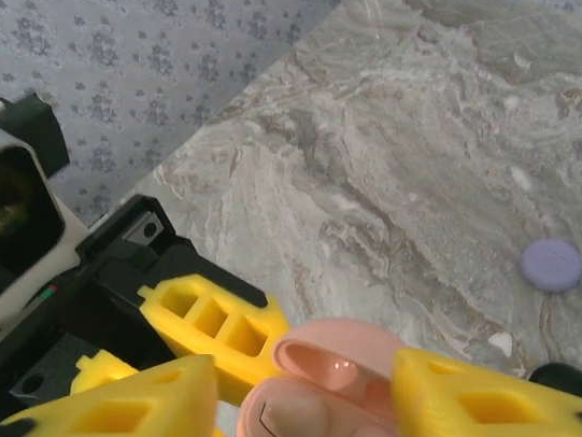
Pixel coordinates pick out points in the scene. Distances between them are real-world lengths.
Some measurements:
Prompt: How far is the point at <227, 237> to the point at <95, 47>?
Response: 13 inches

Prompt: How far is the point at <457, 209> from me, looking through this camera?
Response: 18 inches

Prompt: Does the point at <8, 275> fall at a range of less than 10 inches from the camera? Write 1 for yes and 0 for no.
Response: 1

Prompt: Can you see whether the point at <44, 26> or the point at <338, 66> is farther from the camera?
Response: the point at <338, 66>

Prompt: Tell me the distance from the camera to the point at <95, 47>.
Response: 23 inches

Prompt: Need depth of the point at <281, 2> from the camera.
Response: 29 inches

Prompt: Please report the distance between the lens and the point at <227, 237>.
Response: 22 inches

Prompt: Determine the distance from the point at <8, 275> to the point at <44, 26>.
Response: 22 inches

